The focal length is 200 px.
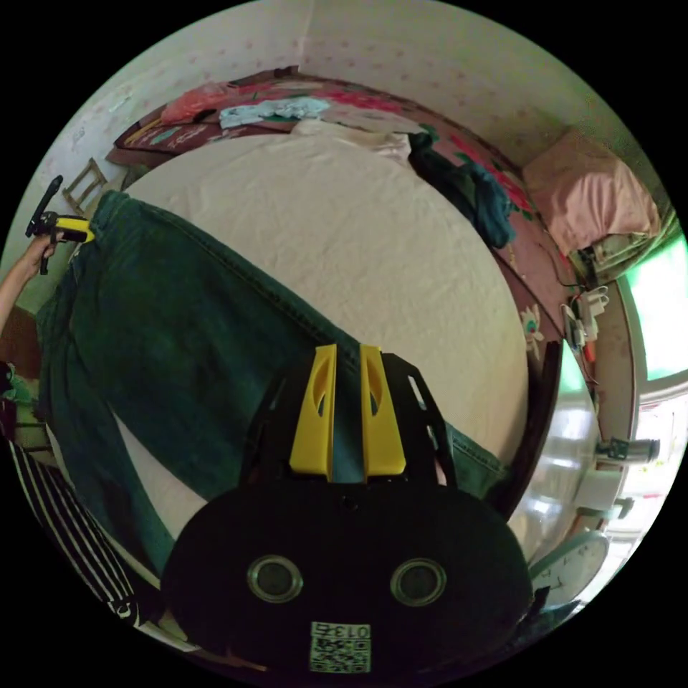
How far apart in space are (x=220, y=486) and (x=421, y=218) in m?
0.475

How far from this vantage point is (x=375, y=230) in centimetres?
26.8

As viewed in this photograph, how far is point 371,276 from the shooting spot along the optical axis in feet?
0.822

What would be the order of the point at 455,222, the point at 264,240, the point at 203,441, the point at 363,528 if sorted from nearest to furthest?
the point at 363,528
the point at 203,441
the point at 264,240
the point at 455,222

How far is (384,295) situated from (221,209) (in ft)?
0.936

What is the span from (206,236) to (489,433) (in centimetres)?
50.1

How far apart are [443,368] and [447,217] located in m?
0.294

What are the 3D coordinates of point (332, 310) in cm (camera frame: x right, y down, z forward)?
(-1.6, -4.5, 23.1)

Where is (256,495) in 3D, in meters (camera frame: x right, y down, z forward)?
(-0.025, 0.042, 0.045)

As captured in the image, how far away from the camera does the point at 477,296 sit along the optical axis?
284 mm

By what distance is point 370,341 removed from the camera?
0.232 metres

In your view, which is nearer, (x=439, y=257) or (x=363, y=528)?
(x=363, y=528)

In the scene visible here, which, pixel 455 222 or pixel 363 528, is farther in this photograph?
pixel 455 222

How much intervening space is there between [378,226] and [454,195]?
10.46 inches

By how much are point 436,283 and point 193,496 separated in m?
0.415

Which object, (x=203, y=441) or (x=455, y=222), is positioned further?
(x=455, y=222)

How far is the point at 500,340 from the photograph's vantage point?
0.279 metres

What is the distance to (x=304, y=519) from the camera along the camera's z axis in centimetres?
4.0

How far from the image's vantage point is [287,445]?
65 millimetres

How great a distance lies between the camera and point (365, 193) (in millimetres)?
284

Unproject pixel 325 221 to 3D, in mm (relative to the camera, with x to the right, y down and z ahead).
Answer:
(-30, -185, 256)

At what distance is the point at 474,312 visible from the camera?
0.904ft

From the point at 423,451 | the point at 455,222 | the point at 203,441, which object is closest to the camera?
the point at 423,451
